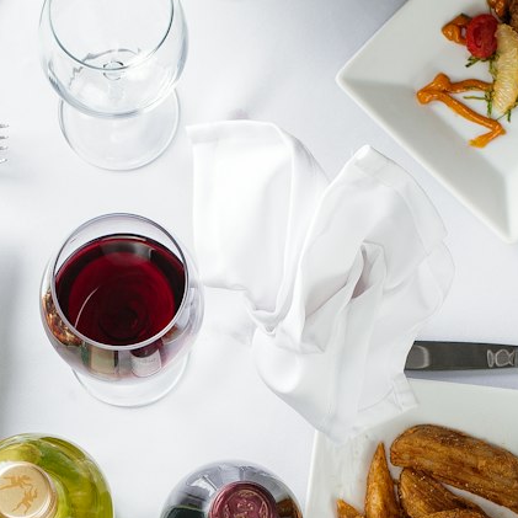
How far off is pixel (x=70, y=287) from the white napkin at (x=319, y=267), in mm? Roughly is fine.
approximately 161mm
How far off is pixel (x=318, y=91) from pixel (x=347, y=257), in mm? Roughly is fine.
approximately 213mm
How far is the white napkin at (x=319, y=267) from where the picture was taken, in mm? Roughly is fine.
approximately 886mm
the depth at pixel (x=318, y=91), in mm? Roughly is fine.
approximately 1058mm
